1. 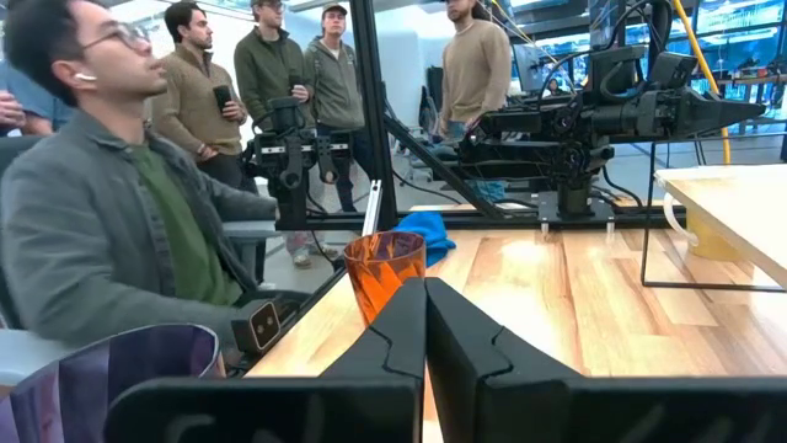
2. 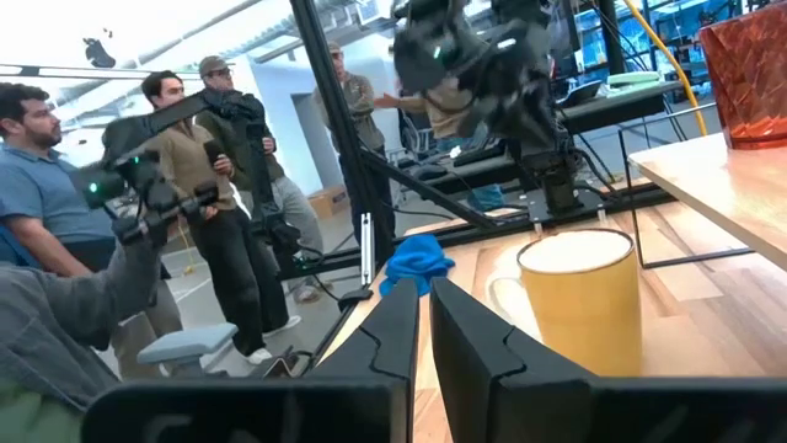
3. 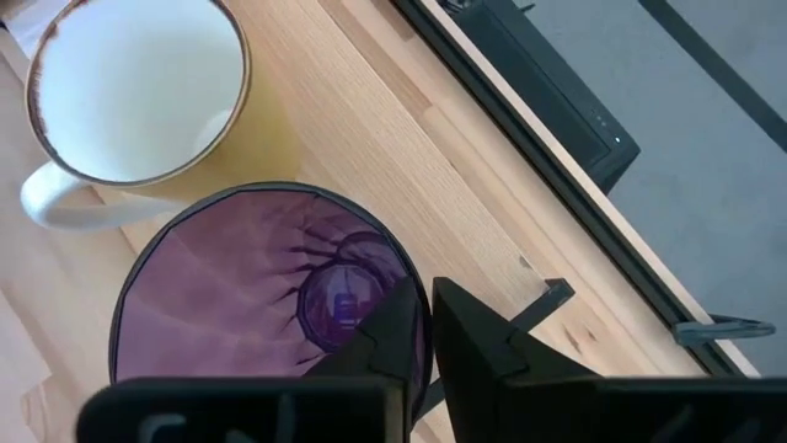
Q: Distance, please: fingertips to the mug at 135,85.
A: 15.2 cm
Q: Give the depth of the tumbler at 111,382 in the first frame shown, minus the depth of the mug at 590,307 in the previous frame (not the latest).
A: -8.2 cm
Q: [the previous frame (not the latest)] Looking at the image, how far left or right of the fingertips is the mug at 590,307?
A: 14.0 cm to the right
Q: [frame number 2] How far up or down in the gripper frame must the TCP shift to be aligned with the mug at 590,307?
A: 10.8 cm down
